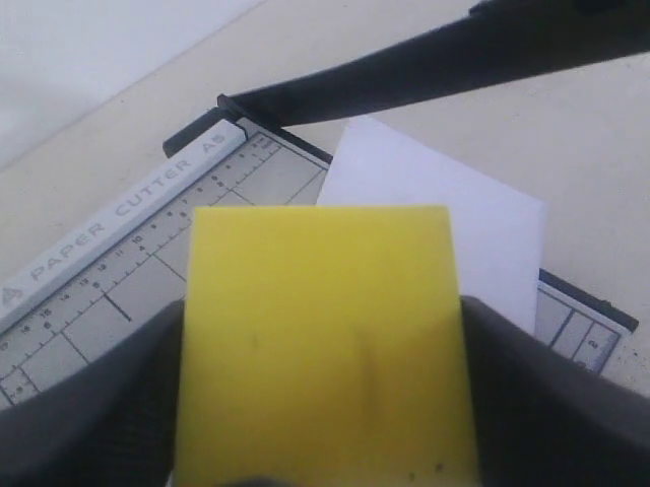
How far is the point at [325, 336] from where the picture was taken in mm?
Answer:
Along the camera's viewing axis, the point at [325, 336] is 109 millimeters out.
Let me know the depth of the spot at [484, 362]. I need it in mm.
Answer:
From the lens, the spot at [484, 362] is about 103 millimeters away.
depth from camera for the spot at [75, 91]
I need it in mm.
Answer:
From the lens, the spot at [75, 91] is about 354 millimeters away.
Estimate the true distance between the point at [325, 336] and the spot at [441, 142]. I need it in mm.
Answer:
From the point at [325, 336] to the spot at [441, 142] it is 236 millimeters.
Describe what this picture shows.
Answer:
A large yellow object fills the lower middle of the view, in front of a paper cutter with its dark arm raised and a piece of white paper lying on it, all on a pale surface.
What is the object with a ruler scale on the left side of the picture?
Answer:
It is an A5 paper cutter.
